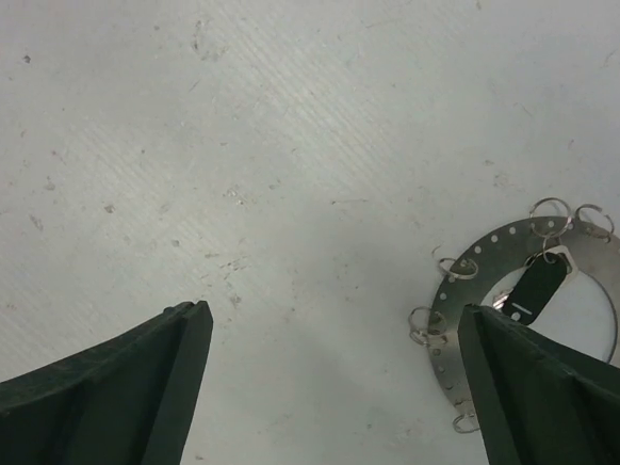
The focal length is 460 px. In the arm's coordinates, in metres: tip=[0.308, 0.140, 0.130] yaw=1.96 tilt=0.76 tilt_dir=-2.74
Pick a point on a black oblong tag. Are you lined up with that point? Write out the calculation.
Black oblong tag: pixel (539, 283)
Where the gripper would land if lowered vertically: (340, 262)
Offset right in the picture: about 0.117 m
Offset up in the picture: about -0.011 m
Picture right, in the arm's axes = (cos(yaw), sin(yaw)) = (cos(1.96), sin(1.96)) = (-0.379, 0.925)
Picture up, in the arm's axes = (-sin(yaw), cos(yaw)) = (-0.925, -0.379)
Move = offset right * picture right + offset up * picture up = 0.117 * (-0.379, 0.925) + (-0.011) * (-0.925, -0.379) = (-0.034, 0.112) m
Goal = tip + move = (0.308, 0.140) + (-0.034, 0.112) = (0.274, 0.252) m
Length of the move = sqrt((-0.034)^2 + 0.112^2) = 0.117 m
Lined up (within 0.02 m)? 0.117 >= 0.02, so no
